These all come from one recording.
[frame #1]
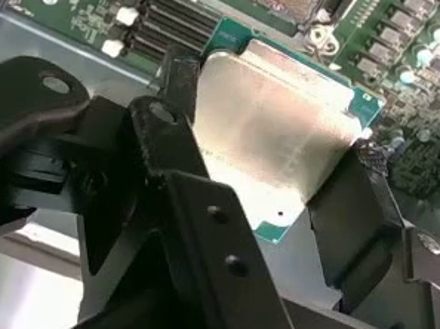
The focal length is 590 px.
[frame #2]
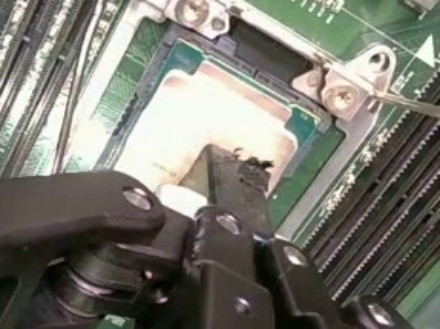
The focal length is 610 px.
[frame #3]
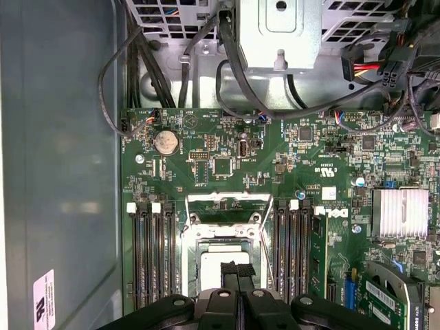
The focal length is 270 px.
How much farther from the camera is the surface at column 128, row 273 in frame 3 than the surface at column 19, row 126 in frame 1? 5.8 in
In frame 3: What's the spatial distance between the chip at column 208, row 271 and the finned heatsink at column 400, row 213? approximately 7.0 in
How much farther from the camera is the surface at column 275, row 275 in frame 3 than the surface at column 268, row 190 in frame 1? 3.5 in
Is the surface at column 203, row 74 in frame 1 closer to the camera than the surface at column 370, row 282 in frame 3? yes
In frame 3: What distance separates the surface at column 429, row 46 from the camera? approximately 6.6 in
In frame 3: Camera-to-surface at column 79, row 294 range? approximately 6.5 in
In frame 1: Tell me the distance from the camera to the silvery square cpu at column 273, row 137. approximately 5.8 in
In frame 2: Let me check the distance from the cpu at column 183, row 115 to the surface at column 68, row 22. approximately 1.5 in
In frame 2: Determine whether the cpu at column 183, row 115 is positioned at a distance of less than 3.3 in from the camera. no
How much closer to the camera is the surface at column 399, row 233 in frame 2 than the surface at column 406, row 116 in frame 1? 6.2 in
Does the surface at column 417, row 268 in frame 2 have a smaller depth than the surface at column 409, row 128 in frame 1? yes
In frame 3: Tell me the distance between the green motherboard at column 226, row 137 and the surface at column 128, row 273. approximately 5.9 in
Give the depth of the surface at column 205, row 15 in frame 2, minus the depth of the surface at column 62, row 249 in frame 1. -2.1 in
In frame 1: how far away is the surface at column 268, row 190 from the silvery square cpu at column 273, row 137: approximately 0.6 in
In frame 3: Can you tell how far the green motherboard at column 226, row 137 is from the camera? approximately 9.5 in
